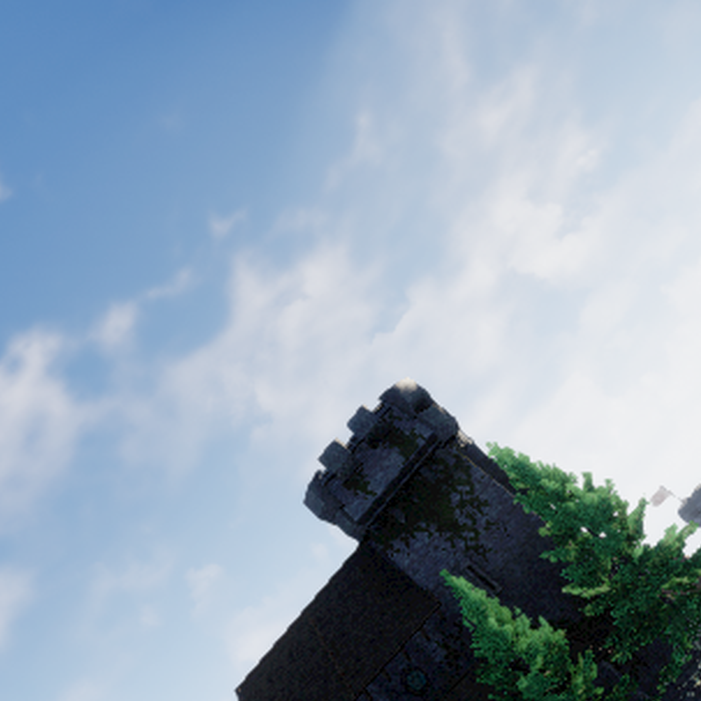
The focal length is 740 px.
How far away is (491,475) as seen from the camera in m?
36.0

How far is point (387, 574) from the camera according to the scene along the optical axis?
120 feet

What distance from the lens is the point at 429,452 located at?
117ft

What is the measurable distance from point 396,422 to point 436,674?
1176cm

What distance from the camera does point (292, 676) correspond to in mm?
36713

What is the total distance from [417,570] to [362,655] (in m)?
4.96

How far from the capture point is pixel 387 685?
33547mm

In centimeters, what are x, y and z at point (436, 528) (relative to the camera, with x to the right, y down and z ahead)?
(379, 859, 3498)

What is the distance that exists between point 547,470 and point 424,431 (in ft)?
26.4

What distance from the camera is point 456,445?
3694 centimetres

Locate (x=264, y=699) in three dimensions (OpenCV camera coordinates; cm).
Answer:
(-459, 1858, 3701)

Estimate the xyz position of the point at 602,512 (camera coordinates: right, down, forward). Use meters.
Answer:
(8.63, 5.92, 27.20)

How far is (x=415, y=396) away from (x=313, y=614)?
12928mm

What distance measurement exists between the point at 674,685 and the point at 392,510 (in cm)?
1326

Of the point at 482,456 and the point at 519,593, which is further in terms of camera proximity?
the point at 482,456

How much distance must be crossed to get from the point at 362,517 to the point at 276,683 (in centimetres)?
1051

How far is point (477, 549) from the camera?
34127 mm

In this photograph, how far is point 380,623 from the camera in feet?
115

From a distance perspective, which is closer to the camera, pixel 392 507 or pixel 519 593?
pixel 519 593

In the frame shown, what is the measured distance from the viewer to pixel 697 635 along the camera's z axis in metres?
25.8
